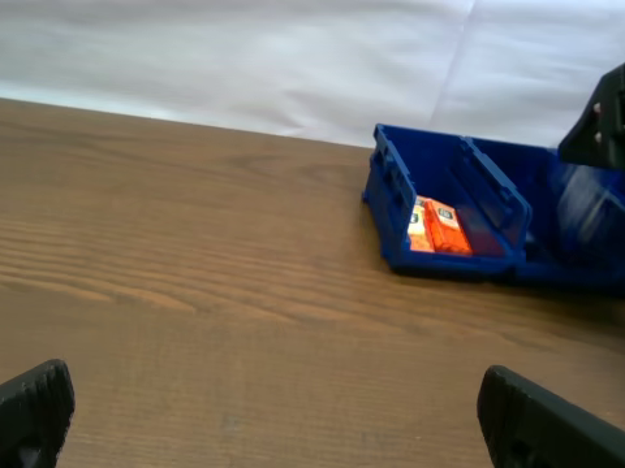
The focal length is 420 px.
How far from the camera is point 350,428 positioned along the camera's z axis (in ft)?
0.847

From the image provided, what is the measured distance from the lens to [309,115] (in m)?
0.586

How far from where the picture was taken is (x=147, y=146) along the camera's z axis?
502mm

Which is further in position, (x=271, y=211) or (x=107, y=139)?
(x=107, y=139)

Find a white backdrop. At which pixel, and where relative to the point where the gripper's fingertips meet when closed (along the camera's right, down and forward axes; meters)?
(186, 53), offset (-0.152, -0.269, 0.433)

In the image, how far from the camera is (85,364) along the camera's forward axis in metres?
0.251

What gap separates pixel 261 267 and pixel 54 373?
0.905 feet

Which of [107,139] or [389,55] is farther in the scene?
[389,55]

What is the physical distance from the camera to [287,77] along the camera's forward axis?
21.80 inches

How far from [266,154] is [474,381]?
14.05 inches

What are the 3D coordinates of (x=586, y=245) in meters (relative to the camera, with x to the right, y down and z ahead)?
(0.252, 0.010, 0.419)

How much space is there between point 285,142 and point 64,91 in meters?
0.314

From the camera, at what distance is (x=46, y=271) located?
0.306 metres

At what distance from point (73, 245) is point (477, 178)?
1.233ft

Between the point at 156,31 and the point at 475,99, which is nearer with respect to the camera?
the point at 156,31

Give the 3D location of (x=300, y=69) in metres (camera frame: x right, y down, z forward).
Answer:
(-0.017, -0.214, 0.549)

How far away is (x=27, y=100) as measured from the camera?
543 millimetres

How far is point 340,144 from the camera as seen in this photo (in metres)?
0.613
